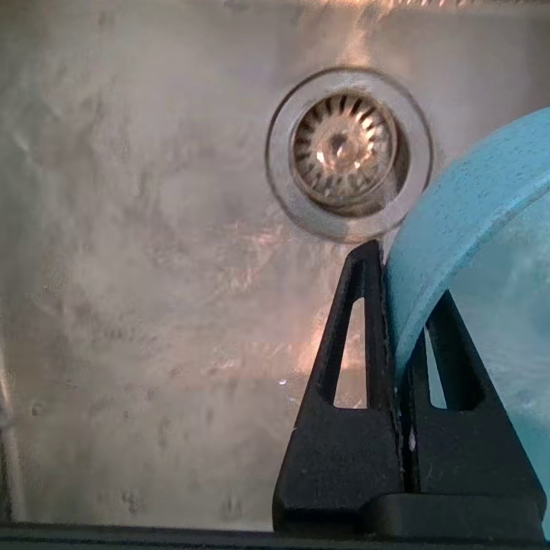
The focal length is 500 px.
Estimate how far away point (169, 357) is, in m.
0.333
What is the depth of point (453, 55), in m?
0.342
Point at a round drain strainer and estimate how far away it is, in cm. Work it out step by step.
Pixel: (344, 143)
Edge pixels: (328, 205), (358, 93)
Span in pixels = √((358 − 328)² + (205 − 93)²) = 116 px
Physical span ≈ 7.7 cm
Distance = focal length × physical span ÷ span in pixels = 500 × 7.7 ÷ 116 = 33.2 cm
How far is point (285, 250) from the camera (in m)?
0.343
